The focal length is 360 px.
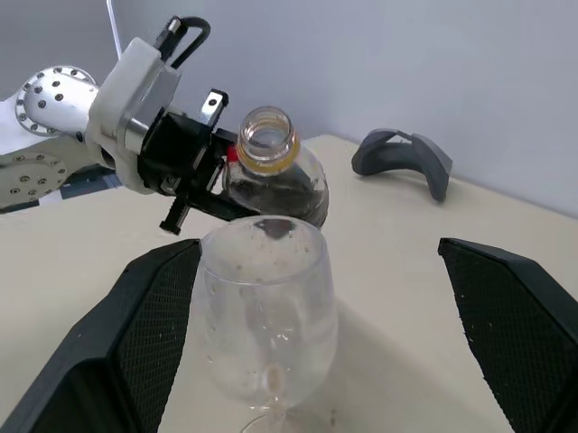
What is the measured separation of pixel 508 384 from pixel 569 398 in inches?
0.54

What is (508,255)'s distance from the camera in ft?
0.258

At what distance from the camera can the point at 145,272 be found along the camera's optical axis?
73mm

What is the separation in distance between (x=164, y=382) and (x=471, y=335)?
0.235 feet

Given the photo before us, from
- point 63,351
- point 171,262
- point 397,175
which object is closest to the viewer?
point 63,351

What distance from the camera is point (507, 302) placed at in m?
0.073

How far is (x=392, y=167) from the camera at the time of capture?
0.636 meters

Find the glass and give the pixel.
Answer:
[268, 298]

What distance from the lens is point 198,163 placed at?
0.212m

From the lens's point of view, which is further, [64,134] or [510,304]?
[64,134]

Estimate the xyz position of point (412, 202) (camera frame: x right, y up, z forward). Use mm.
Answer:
(212, 21, 578)

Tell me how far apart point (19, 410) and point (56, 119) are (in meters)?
0.230

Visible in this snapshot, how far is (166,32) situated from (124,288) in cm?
18.4

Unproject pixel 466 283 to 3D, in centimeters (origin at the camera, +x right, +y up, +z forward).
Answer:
(4.6, -1.7, 8.9)

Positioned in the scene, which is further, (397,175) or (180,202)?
(397,175)

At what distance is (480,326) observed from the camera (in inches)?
3.27

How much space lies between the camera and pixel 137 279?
0.071m

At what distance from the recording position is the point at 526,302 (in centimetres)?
6.8
